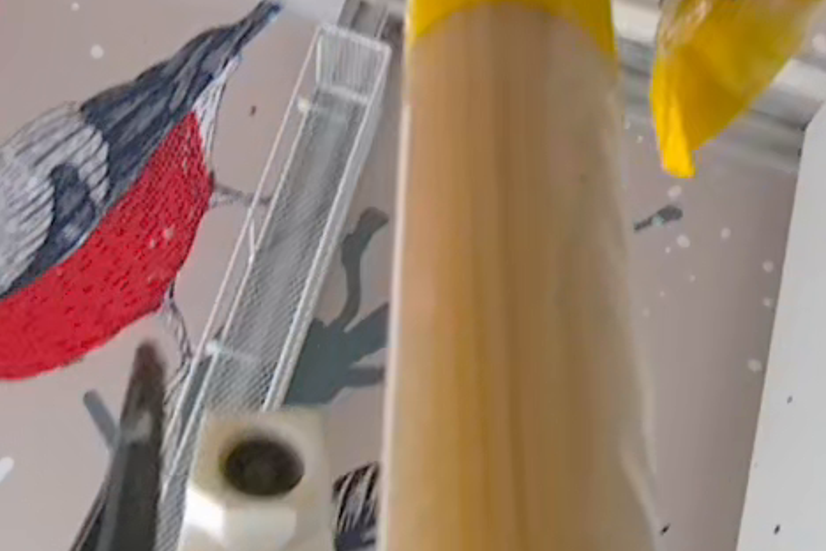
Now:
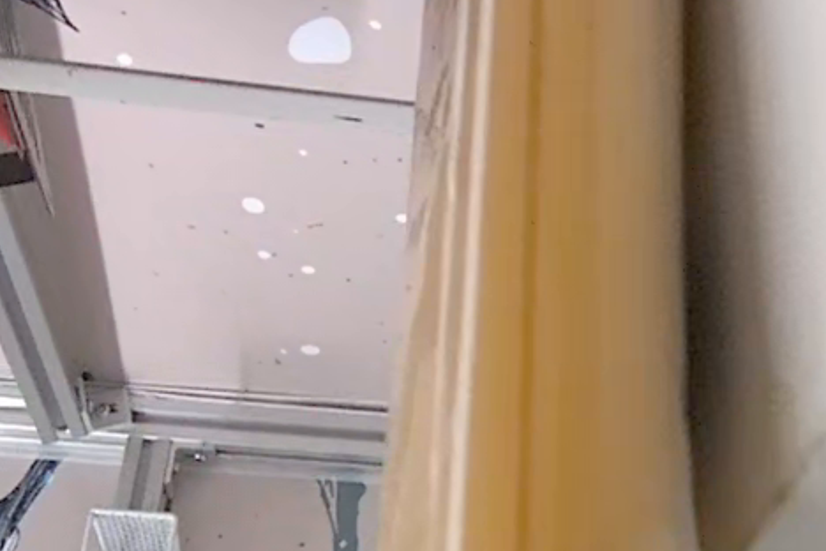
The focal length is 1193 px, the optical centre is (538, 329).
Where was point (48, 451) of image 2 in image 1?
out of view
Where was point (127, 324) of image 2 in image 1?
out of view
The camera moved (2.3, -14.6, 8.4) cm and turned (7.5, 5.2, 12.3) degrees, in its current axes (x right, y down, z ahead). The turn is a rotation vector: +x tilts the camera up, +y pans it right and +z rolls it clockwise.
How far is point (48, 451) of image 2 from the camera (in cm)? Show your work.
Match in image 1: out of view, so can't triangulate
Depth by eye: about 83.8 cm
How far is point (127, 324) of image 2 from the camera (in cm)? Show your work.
Match in image 1: out of view, so can't triangulate
Depth by eye: about 78.0 cm
